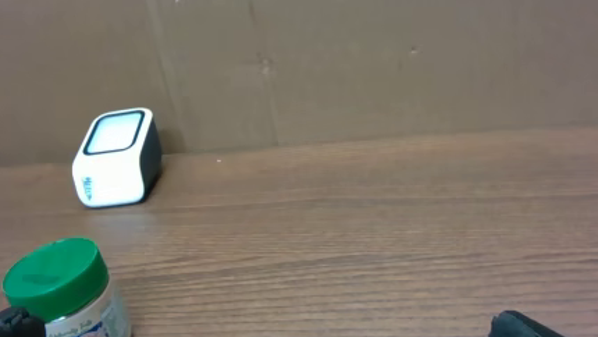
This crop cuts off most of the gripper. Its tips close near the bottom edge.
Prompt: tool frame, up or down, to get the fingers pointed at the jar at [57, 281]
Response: down

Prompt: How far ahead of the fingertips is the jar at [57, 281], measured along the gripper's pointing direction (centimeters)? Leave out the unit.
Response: 16.7

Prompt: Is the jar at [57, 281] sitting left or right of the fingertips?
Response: left

